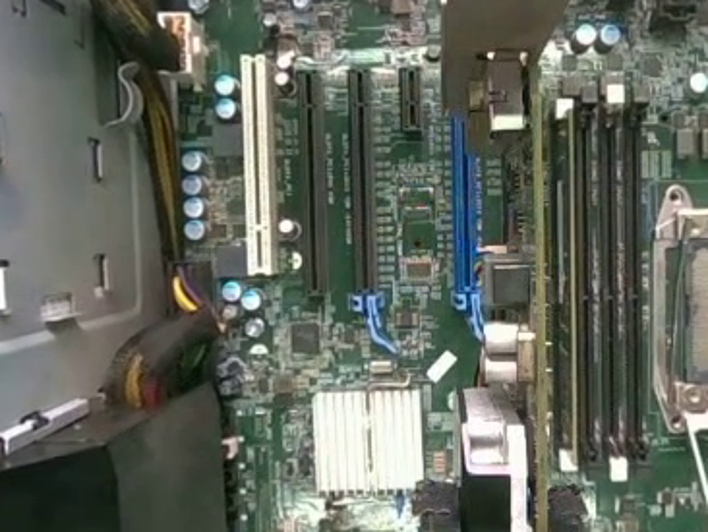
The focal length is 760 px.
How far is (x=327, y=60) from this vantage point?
313 mm

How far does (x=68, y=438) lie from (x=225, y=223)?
12.2 centimetres

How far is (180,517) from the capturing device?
0.836 ft

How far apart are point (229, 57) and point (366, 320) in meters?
0.119

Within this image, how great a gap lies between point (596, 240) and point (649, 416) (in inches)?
3.02

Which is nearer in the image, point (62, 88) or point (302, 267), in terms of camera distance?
point (62, 88)

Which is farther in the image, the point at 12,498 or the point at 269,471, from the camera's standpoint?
the point at 269,471

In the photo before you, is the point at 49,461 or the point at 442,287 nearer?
the point at 49,461

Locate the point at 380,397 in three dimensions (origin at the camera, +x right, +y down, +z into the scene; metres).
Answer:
(0.011, 0.054, 0.311)

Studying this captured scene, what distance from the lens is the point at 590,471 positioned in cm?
29.9

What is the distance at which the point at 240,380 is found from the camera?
0.321 metres

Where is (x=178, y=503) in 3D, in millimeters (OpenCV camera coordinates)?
(-56, 77, 253)

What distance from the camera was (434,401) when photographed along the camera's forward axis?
0.312 metres

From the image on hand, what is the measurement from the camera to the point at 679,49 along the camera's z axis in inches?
11.70

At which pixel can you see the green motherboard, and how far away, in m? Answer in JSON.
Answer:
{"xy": [418, 194], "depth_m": 0.310}

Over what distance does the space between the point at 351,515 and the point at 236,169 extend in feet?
0.490

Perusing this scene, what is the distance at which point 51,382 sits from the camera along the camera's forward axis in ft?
0.751

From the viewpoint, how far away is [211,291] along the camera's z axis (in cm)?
31.6
